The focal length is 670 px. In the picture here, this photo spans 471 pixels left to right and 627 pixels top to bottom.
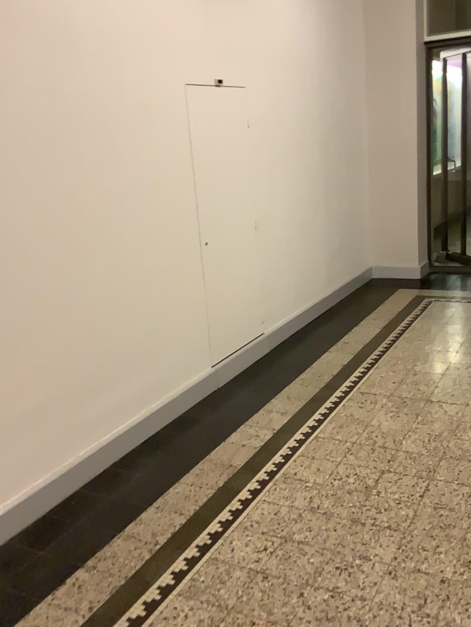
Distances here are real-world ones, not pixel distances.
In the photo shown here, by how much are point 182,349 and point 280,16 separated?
2436 mm

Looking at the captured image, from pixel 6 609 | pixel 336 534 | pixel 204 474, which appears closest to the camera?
pixel 6 609

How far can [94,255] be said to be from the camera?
9.88ft

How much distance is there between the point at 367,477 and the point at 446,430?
591 mm

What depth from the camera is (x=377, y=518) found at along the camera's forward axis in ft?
8.33

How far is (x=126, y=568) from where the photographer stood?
237 centimetres

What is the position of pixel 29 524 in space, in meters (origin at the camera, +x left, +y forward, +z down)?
(0.82, 2.69, 0.83)

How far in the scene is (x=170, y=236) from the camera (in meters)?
3.53

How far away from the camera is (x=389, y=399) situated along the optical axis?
3598 millimetres

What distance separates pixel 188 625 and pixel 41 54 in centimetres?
215

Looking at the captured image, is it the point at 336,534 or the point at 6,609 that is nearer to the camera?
the point at 6,609

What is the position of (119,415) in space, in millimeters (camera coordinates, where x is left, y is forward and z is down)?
(563, 3278, 494)

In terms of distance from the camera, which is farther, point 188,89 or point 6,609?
point 188,89

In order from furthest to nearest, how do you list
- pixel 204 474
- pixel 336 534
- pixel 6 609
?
1. pixel 204 474
2. pixel 336 534
3. pixel 6 609

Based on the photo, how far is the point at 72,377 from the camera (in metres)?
2.94

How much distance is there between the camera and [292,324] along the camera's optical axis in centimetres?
491

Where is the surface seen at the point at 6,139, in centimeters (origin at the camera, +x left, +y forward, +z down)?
(87, 251, -66)

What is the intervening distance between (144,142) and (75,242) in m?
0.71

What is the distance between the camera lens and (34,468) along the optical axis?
109 inches

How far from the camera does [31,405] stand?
8.97ft

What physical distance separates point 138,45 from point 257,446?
2.01m

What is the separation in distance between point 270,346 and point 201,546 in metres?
2.23
